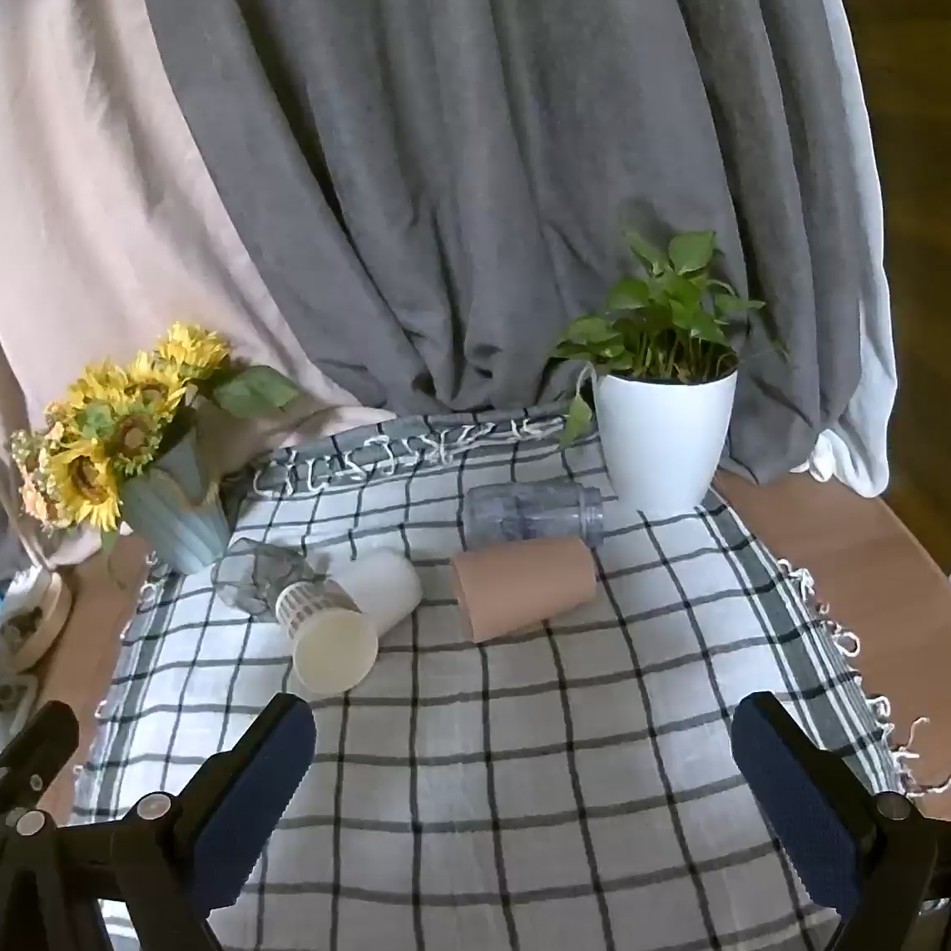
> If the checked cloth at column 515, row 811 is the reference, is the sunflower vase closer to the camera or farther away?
farther
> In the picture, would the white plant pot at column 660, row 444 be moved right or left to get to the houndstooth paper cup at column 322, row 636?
left
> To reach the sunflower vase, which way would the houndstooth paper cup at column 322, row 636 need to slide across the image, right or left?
left
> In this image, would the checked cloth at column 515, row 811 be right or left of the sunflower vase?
right
